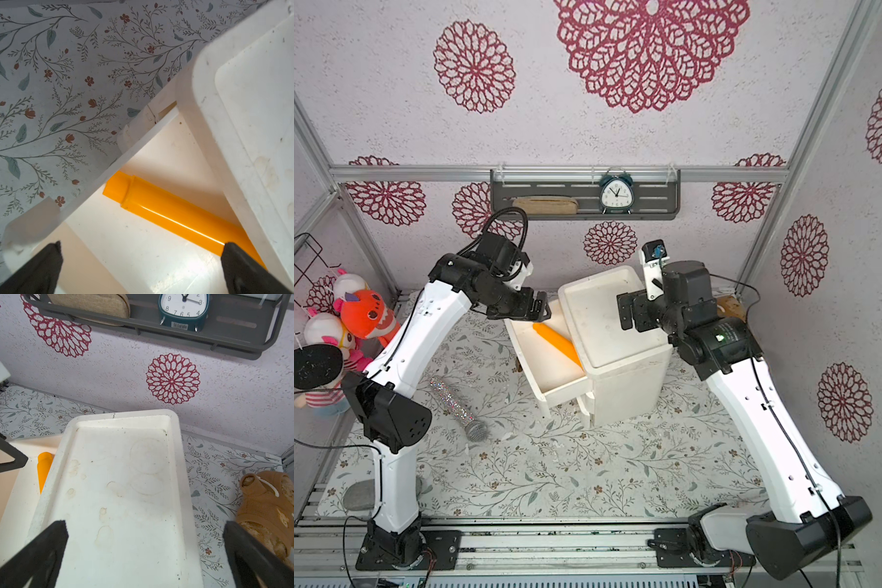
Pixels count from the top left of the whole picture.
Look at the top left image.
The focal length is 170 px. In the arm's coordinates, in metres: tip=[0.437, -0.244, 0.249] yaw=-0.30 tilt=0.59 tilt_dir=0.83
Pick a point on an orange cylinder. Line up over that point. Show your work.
Orange cylinder: pixel (173, 215)
Spot straight below the gripper: (124, 213)
Gap right in the picture ≈ 0.042 m
Gap up in the picture ≈ 0.000 m
Picture right, in the arm's axes = (cos(yaw), sin(yaw)) = (cos(-0.30), sin(-0.30)) = (0.955, -0.296)
Picture up, in the arm's axes = (-sin(yaw), cos(yaw)) = (0.296, 0.955)
Move = gap right × picture right + gap up × picture up = 0.042 × (0.955, -0.296) + 0.000 × (0.296, 0.955) = (0.040, -0.012) m
New position = tip + move = (0.437, -0.244) + (0.040, -0.012) = (0.477, -0.256) m
Distance to move = √(0.040² + (-0.012)²) = 0.042 m
Lined up before moving (within 0.02 m)? 0.042 ≥ 0.02, so no
